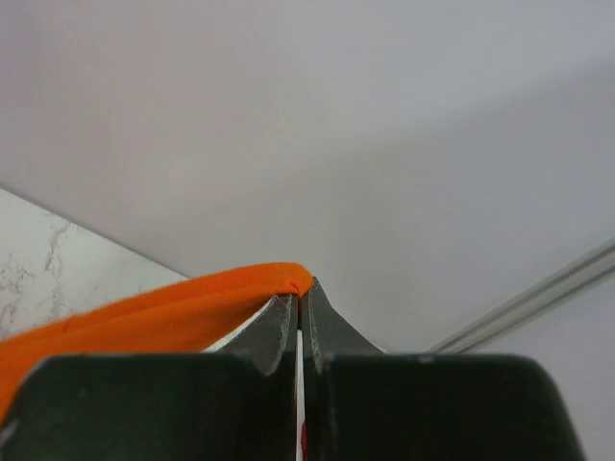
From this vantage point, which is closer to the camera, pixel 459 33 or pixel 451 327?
pixel 459 33

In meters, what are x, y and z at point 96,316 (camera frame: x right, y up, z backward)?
(-0.088, -0.036, -0.156)

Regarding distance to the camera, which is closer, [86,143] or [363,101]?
[363,101]

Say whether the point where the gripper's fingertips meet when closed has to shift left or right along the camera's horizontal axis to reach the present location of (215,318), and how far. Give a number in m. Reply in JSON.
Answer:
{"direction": "left", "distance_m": 0.034}

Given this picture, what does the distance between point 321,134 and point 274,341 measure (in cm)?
40.8

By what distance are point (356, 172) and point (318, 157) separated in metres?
0.054

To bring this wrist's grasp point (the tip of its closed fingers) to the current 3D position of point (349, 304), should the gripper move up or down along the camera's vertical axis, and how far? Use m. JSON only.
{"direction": "down", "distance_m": 0.108}

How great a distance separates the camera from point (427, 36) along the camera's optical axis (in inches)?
14.67

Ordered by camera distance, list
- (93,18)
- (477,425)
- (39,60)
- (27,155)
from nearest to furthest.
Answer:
(477,425) < (93,18) < (39,60) < (27,155)

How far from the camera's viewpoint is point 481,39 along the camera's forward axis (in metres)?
0.365

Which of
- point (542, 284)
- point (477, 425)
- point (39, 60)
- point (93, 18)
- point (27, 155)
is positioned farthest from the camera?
point (27, 155)

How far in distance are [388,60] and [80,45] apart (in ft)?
1.199

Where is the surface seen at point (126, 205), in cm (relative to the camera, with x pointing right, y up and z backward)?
(-29.1, 4.3, -60.6)

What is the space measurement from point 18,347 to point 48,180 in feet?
1.829

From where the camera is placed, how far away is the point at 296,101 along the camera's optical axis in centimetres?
44.3

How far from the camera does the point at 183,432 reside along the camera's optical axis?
0.030 metres

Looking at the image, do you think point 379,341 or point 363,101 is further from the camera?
point 379,341

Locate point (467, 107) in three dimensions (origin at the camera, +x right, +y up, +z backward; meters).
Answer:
(0.177, 0.136, -0.408)

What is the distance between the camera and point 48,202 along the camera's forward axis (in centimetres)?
63.6

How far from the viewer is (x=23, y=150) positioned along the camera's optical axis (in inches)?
22.50

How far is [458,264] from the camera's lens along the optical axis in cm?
55.3

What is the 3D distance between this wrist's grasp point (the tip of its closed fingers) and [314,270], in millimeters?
473

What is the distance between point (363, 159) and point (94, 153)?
0.393m

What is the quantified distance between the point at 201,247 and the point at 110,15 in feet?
1.148

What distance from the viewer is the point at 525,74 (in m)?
0.376

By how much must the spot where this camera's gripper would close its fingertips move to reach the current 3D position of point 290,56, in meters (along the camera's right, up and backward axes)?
(-0.015, 0.213, -0.262)

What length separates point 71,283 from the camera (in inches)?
23.04
